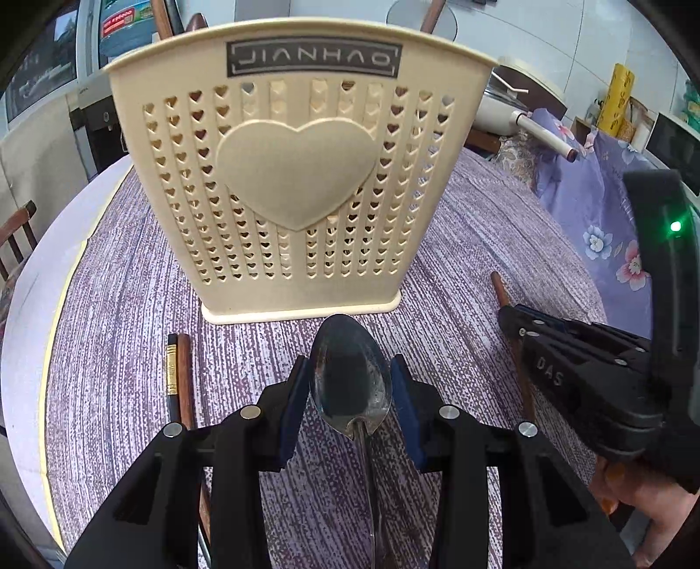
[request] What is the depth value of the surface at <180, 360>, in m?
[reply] 0.131
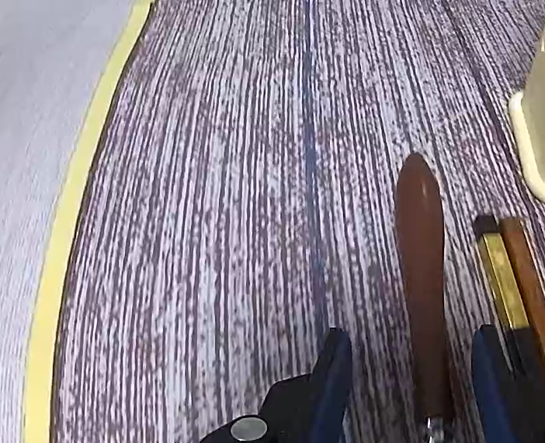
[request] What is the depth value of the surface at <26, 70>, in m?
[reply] 0.222
